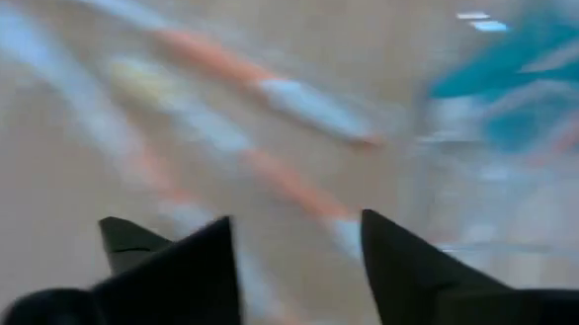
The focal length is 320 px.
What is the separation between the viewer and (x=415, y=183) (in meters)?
0.171

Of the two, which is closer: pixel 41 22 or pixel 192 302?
pixel 192 302

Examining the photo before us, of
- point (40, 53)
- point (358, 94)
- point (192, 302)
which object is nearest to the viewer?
point (192, 302)

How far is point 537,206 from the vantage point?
0.624 feet

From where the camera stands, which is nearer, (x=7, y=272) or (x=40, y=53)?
(x=7, y=272)

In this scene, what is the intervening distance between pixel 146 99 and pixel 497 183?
0.198 m

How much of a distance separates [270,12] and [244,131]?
0.070 meters

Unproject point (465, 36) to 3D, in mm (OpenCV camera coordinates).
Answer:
(118, -85, 209)

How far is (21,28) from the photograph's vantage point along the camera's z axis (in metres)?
0.139

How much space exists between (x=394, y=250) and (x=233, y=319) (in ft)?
0.149

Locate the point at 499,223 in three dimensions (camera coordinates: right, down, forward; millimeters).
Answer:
(122, 36, 180)

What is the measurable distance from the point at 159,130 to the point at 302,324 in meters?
0.106

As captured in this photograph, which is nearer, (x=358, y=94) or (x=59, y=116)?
(x=59, y=116)

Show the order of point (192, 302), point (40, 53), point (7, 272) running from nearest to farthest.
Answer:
point (192, 302)
point (7, 272)
point (40, 53)

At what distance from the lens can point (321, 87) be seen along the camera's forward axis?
0.558 feet

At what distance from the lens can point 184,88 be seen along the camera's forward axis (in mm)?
151

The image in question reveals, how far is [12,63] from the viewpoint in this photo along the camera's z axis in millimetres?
135

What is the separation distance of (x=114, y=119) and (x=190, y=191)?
0.045 meters

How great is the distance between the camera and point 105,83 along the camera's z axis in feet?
0.466

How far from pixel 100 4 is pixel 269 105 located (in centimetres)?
8.9

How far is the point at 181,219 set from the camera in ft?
0.449

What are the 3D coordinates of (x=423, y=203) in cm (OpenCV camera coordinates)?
(7.2, 2.2, 17.0)

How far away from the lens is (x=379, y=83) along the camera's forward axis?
0.594ft
